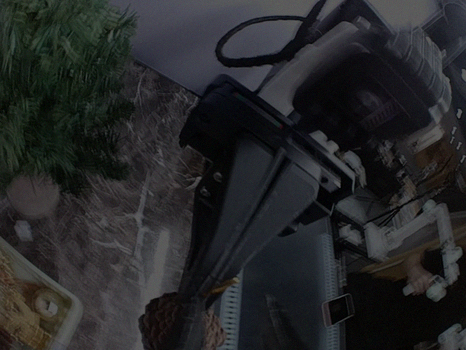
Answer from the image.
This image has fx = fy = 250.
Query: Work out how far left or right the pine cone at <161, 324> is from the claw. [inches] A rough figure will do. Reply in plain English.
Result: 1 in left.
